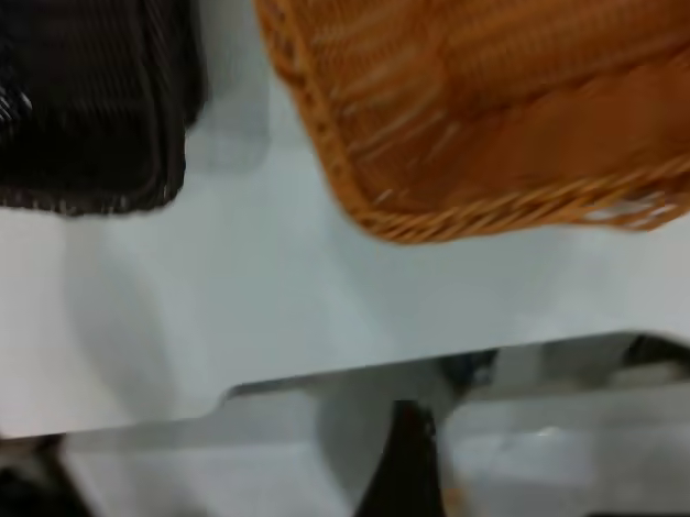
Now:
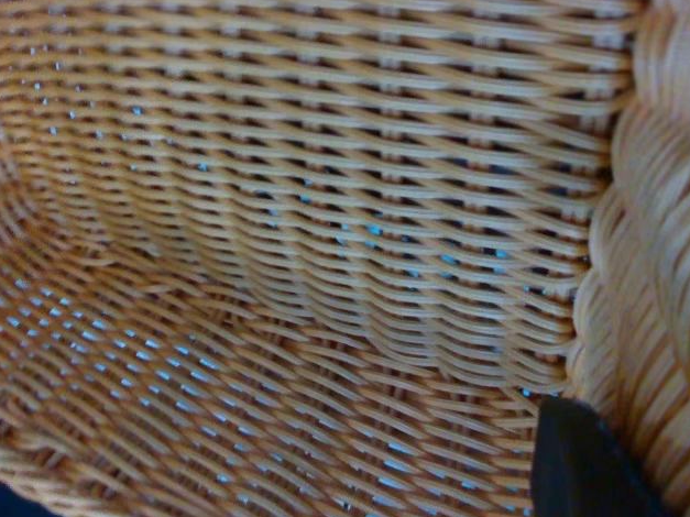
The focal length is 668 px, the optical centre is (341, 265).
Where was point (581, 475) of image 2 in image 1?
on the gripper
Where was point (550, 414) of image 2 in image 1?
on the gripper
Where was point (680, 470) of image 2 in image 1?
on the gripper
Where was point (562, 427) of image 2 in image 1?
on the gripper
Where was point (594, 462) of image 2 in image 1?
on the gripper
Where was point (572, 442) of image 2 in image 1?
on the gripper
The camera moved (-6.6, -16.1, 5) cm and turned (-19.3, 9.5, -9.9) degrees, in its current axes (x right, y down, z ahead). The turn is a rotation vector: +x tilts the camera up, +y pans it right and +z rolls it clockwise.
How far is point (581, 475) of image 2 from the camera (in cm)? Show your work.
Match in image 1: it moves with the camera, so can't triangulate
Estimated depth ~ 9.7 cm
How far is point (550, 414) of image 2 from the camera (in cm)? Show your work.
Match in image 1: it moves with the camera, so can't triangulate
Estimated depth ~ 11.6 cm
